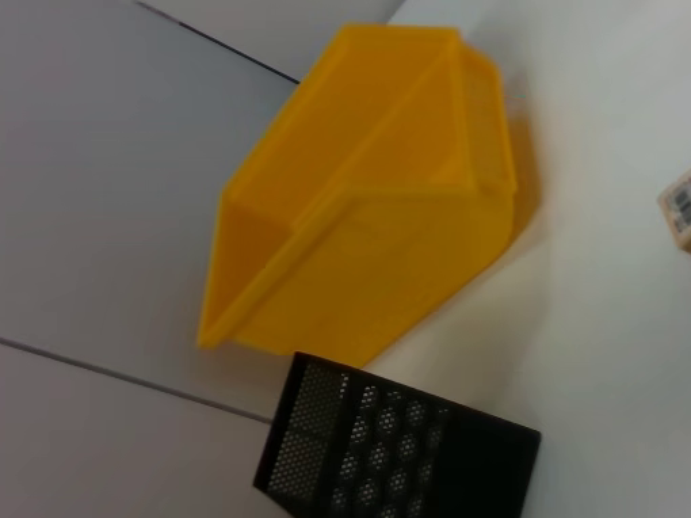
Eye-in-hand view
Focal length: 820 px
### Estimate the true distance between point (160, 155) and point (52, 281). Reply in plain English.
I get 6.6 inches.

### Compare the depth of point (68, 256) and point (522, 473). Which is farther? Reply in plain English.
Point (68, 256) sits farther back.

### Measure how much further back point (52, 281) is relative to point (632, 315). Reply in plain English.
Approximately 7.4 inches.

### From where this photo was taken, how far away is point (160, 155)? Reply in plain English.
Maybe 27.3 inches.

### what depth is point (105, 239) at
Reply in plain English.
That's 24.1 inches.

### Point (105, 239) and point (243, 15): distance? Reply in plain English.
About 12.1 inches apart.

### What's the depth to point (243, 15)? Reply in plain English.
The depth is 31.8 inches.

